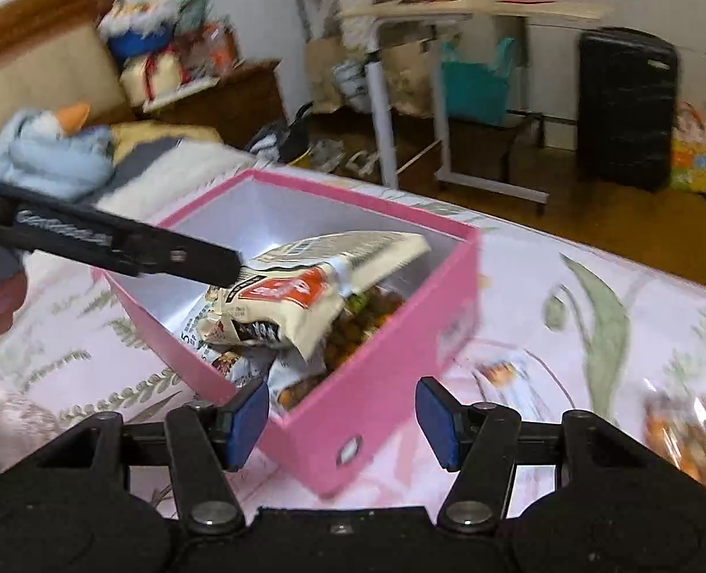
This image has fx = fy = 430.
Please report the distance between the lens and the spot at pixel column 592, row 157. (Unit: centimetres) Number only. 130.4
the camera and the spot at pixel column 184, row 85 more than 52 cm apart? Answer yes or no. Yes
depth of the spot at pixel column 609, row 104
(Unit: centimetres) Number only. 114.3
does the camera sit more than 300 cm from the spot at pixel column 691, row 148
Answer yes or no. No
